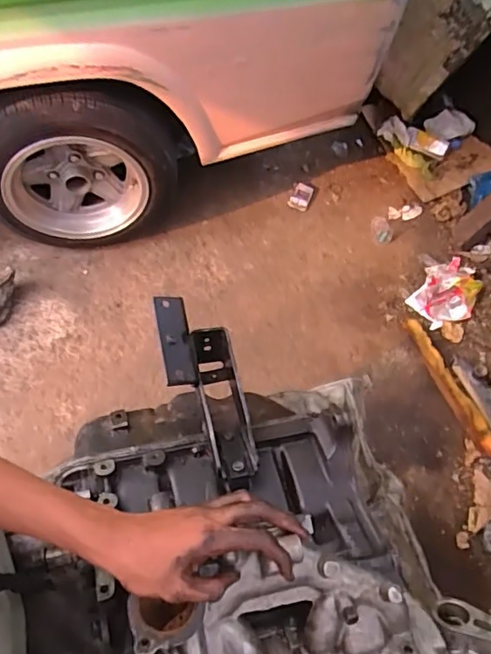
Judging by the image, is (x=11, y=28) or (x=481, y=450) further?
(x=481, y=450)

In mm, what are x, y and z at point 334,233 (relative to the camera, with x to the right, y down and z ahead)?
(273, -280, 1674)

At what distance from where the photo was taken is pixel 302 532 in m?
0.454

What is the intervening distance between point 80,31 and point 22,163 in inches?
15.50

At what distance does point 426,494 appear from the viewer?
4.256ft

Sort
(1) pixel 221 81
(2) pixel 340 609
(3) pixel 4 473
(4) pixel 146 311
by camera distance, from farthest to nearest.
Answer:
1. (4) pixel 146 311
2. (1) pixel 221 81
3. (2) pixel 340 609
4. (3) pixel 4 473

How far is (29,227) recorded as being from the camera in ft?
4.718

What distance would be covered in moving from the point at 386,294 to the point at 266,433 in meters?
1.017

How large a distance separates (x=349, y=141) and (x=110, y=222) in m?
0.848

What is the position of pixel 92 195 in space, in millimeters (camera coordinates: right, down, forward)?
(-426, -357, 1497)

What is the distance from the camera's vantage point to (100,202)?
146.9 centimetres

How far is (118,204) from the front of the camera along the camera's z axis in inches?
57.52

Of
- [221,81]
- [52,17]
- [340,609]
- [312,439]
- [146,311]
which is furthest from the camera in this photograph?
[146,311]

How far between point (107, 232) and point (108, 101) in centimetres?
36.7

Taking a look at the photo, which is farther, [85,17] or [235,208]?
[235,208]

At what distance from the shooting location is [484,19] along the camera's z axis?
1579 millimetres

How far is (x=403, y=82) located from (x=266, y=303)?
846 millimetres

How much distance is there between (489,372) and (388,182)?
70.2 centimetres

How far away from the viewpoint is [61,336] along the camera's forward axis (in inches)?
57.23

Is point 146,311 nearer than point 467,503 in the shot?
No

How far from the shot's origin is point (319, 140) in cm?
177.8

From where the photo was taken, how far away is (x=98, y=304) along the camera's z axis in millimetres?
1501

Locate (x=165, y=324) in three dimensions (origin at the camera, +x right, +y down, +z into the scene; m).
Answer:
(-0.095, 0.000, 0.634)
